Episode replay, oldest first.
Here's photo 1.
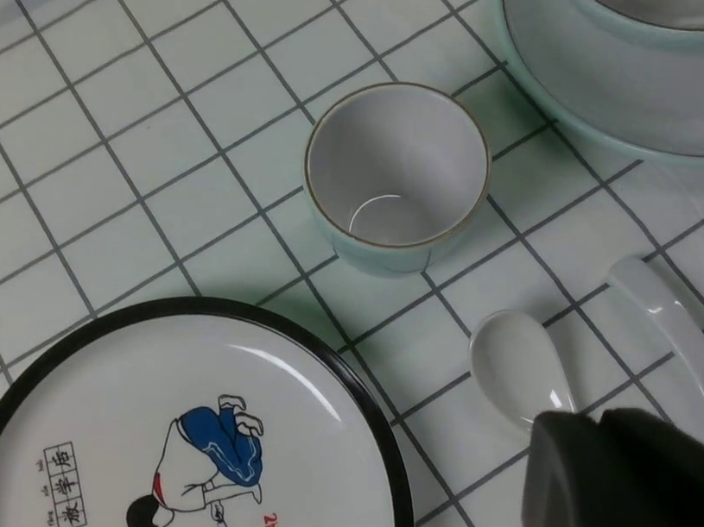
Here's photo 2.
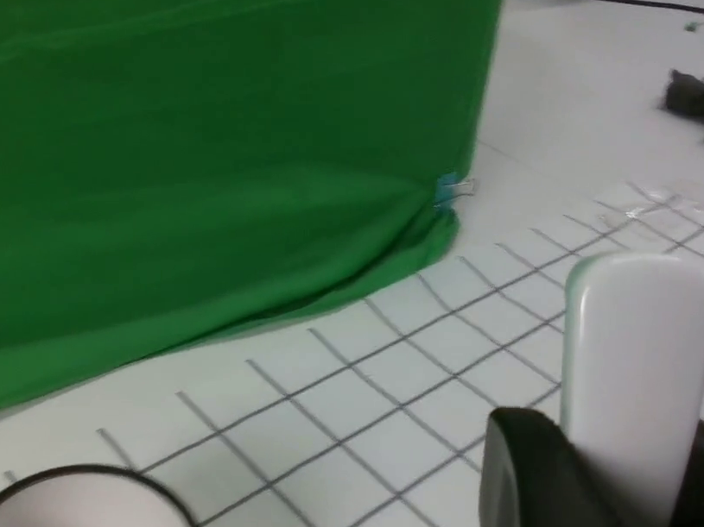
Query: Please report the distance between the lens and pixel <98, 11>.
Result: 32 cm.
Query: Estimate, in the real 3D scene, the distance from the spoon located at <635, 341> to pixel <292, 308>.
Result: 38 cm.
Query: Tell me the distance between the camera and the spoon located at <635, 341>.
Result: 10 cm.
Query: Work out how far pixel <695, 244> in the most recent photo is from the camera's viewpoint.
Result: 66 cm.
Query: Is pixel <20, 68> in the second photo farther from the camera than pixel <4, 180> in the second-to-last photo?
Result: No.
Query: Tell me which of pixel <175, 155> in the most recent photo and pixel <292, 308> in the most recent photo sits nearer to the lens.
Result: Pixel <175, 155> in the most recent photo.
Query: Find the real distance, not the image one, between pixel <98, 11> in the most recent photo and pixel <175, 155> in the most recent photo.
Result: 8 cm.
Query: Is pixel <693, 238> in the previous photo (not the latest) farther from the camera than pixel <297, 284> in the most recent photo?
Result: No.
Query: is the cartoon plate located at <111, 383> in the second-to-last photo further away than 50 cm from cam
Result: No.
